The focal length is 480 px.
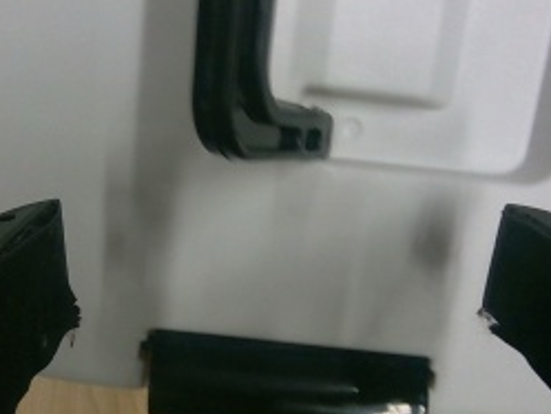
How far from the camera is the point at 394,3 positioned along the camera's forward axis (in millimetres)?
119

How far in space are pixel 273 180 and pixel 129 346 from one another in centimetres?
5.3

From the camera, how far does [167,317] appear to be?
0.112m

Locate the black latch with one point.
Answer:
[286,384]

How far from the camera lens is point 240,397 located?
0.396 feet

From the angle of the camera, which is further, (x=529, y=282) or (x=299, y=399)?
(x=299, y=399)

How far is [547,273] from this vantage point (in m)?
0.085

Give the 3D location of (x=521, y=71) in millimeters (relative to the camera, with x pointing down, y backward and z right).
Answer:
(-34, -125, 61)

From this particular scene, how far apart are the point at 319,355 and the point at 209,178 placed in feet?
0.187

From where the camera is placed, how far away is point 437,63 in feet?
0.404

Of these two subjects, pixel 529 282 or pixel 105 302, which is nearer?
pixel 529 282

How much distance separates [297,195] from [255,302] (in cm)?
2.7

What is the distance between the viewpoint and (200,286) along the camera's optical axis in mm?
110

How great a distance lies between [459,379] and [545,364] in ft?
0.110

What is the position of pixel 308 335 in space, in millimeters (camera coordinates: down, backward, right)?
(32, -122, 8)

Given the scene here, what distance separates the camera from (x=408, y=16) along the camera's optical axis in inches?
4.73

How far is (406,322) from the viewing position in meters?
0.113

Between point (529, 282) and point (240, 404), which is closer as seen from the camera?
point (529, 282)
